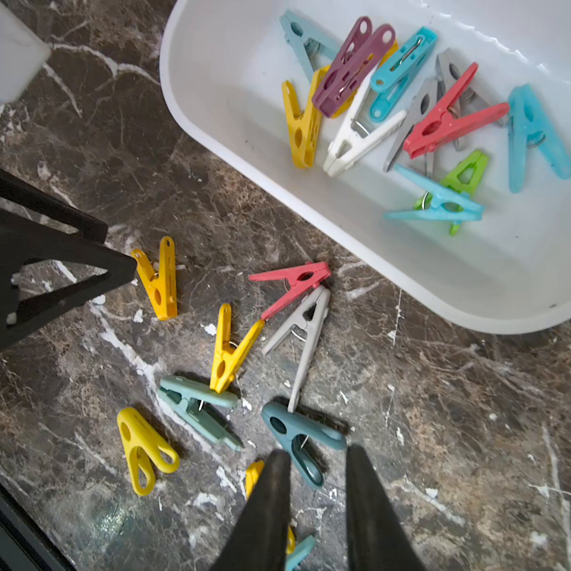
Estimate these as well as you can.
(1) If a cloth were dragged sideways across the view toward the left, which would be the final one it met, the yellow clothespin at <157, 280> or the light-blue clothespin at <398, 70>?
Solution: The yellow clothespin.
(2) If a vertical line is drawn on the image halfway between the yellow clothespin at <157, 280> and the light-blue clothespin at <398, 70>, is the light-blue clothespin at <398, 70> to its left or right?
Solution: Right.
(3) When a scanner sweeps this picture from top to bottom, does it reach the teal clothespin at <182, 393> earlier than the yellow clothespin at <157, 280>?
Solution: No.
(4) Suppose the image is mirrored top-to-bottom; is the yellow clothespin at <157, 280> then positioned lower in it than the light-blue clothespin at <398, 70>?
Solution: No.
